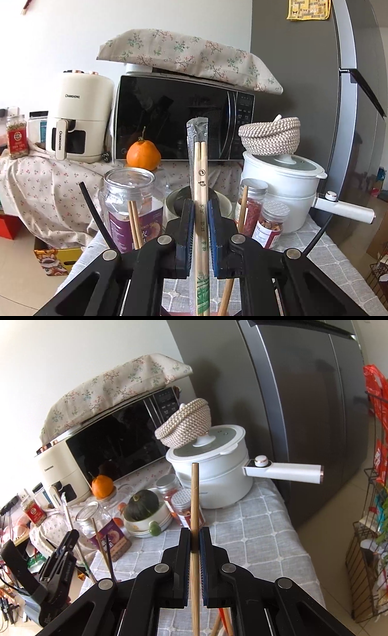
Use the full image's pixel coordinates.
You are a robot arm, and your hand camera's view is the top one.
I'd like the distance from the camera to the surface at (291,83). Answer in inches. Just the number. 25
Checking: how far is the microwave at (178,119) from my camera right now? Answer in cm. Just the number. 53
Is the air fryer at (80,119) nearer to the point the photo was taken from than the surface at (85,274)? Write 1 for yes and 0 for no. 0
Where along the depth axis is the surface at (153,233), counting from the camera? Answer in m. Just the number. 0.30
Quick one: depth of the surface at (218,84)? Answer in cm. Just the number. 55
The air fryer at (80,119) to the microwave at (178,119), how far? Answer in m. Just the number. 0.31
